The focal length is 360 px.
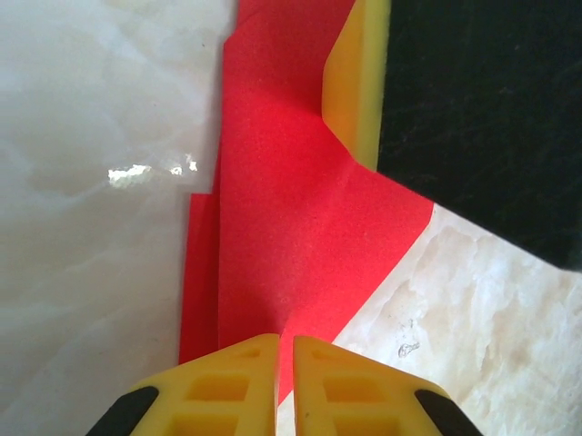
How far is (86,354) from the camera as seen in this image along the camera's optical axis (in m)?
0.08

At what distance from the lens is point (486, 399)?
0.20 meters

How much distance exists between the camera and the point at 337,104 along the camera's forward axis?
3.13 inches

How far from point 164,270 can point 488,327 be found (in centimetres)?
17.8

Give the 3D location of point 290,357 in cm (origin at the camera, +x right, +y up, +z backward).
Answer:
(0.2, -4.4, -11.4)

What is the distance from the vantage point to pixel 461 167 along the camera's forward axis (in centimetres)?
4.5

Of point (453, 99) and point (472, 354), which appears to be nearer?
point (453, 99)

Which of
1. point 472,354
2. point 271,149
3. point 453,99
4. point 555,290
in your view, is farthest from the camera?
point 555,290

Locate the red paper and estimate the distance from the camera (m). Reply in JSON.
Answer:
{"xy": [291, 228], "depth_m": 0.106}

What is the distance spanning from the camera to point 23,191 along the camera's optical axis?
0.233 feet

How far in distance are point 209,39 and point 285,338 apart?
0.284 feet

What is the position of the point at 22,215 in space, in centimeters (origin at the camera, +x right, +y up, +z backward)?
(-5.3, 0.1, -7.1)

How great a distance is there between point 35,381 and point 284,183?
75 millimetres

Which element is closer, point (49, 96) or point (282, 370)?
point (49, 96)

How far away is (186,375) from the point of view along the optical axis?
68 mm

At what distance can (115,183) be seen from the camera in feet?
0.26

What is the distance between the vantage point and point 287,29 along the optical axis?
0.313 ft

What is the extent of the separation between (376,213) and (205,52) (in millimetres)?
76
